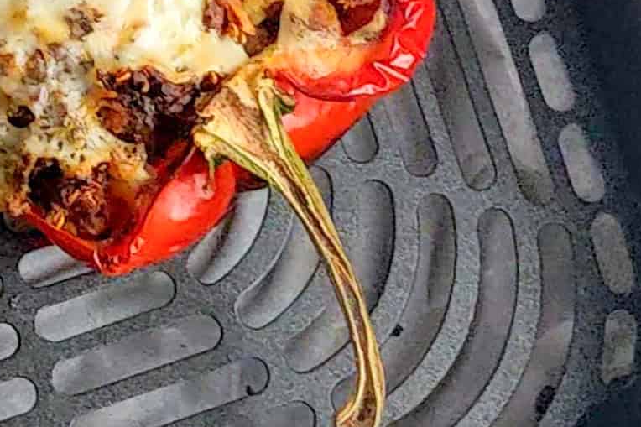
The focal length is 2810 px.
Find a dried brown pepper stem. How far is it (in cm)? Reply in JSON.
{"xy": [290, 179], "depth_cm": 50.1}
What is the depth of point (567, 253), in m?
0.545
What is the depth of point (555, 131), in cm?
54.9
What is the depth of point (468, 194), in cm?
54.3
